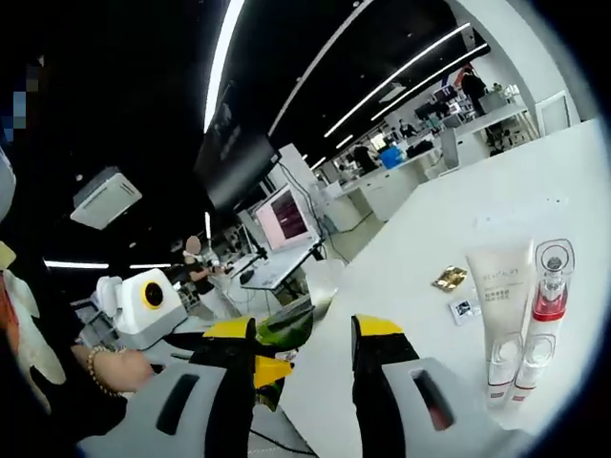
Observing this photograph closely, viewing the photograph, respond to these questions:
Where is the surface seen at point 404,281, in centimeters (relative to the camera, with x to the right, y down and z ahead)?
(24.0, 12.1, 42.2)

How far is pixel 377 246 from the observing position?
27.64 inches

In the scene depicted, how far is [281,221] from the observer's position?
846 mm

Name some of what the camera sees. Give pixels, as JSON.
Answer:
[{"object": "red-collared pump bottle", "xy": [546, 297]}, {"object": "white tube", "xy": [502, 297]}]

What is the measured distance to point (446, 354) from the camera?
19.0 centimetres

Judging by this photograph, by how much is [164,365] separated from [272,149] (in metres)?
0.57

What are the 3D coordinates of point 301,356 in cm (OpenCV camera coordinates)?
(-0.3, 28.9, 39.6)

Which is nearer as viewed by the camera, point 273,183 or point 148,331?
point 148,331

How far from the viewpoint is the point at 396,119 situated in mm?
4336

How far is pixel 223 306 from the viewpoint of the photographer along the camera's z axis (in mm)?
1979

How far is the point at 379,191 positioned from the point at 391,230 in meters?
2.23

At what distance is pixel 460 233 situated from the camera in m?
0.41

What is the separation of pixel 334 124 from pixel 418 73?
2.88 metres

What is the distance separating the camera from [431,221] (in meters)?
0.57

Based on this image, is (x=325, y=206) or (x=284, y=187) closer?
(x=284, y=187)

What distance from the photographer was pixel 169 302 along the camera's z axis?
16.1 centimetres

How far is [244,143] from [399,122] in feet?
17.27
